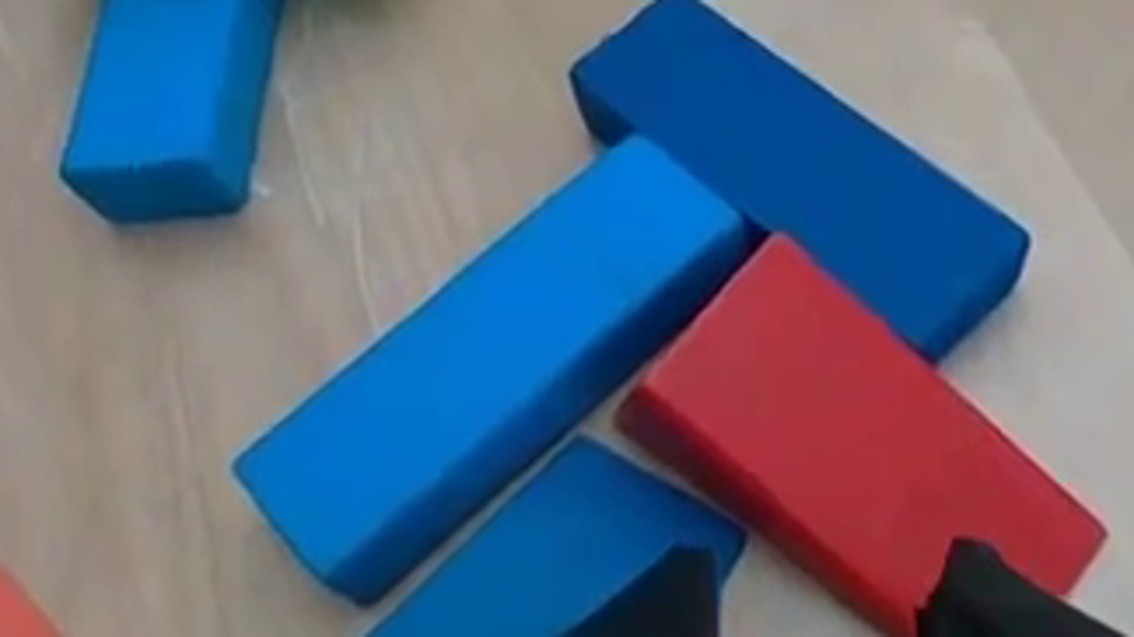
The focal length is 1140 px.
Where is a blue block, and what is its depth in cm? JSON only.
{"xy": [537, 330], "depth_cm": 15.6}
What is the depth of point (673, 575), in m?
0.096
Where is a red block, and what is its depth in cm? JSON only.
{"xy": [785, 404], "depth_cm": 14.2}
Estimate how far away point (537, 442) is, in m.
0.157
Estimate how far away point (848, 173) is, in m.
0.162
